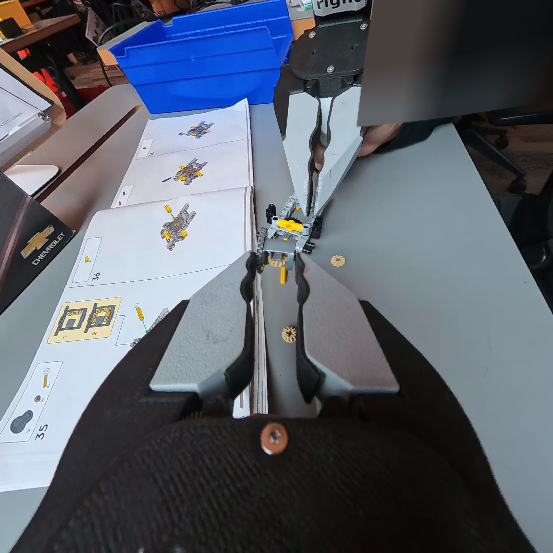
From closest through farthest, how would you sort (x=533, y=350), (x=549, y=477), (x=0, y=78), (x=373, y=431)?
(x=373, y=431)
(x=549, y=477)
(x=533, y=350)
(x=0, y=78)

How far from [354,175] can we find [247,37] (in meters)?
0.29

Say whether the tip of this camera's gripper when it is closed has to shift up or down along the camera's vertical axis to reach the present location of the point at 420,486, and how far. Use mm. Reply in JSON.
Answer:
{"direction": "down", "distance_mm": 54}

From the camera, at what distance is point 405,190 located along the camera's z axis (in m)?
0.26

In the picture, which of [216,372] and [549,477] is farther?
[549,477]

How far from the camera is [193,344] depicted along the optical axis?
0.248ft

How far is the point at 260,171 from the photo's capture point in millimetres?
316

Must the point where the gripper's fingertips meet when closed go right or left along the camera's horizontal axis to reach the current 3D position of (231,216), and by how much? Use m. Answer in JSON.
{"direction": "left", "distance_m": 0.048}

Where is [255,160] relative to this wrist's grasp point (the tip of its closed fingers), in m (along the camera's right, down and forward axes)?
(-0.030, -0.152, 0.181)

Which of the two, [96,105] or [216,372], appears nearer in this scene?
[216,372]

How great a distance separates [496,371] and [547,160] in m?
1.82

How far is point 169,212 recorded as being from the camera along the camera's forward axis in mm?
274

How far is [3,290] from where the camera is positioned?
23.4 cm

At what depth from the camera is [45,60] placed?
1.42m

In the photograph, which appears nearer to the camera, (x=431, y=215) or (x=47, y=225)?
(x=431, y=215)

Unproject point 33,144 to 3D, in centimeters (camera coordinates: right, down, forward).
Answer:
(-33.7, -18.4, 32.2)

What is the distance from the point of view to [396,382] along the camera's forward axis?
0.212 ft

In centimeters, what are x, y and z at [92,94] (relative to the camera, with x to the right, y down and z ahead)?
(-154.2, -153.2, 194.8)

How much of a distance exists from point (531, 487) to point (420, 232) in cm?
18.5

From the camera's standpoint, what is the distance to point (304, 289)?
102 millimetres

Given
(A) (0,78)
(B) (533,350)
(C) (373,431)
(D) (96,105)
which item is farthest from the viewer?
(D) (96,105)

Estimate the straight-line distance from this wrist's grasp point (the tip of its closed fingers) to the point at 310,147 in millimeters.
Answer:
92

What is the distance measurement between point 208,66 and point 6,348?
1.568 ft

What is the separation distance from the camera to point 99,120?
1.630ft

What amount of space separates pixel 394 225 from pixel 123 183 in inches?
14.41

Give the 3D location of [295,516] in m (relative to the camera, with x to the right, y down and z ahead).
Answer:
(0.003, 0.041, 0.040)

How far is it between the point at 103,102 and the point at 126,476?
2.588 feet
